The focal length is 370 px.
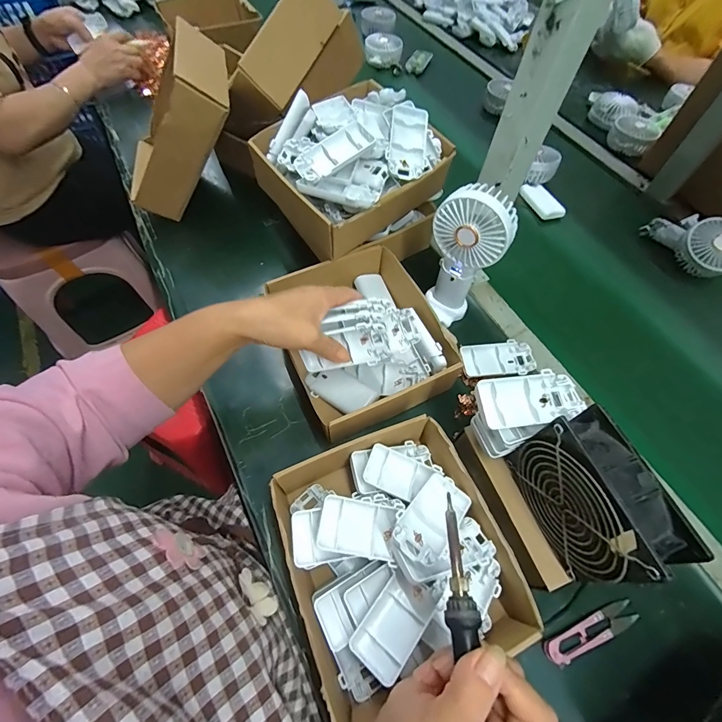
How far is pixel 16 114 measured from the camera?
2.175 feet

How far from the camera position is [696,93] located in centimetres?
59.7

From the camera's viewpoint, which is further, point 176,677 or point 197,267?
point 197,267

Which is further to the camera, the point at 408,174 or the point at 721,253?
the point at 721,253

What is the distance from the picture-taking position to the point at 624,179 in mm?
721

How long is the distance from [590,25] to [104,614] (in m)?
0.540

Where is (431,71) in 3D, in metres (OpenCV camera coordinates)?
(0.200, -0.825, 1.039)

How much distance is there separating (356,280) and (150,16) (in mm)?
1111

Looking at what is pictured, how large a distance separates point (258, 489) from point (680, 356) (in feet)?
2.288

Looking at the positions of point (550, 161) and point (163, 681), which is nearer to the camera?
point (163, 681)

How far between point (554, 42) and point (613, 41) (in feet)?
3.019

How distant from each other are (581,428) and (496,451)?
3.25 inches

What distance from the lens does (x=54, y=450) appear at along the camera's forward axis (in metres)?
0.280

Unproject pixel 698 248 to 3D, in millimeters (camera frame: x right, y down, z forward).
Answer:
(537, -179, 581)

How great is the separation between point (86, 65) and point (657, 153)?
1.107 m

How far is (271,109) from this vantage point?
55.1cm

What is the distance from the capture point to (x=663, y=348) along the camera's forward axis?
62.6cm

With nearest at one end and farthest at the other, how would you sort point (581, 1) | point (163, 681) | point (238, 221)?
point (163, 681)
point (581, 1)
point (238, 221)

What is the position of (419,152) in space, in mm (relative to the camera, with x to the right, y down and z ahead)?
(73, -260, 456)

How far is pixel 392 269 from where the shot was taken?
0.516 metres

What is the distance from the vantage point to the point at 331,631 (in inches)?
12.54

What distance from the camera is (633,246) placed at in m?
0.644

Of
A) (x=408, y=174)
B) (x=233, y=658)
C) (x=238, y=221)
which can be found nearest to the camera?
(x=233, y=658)
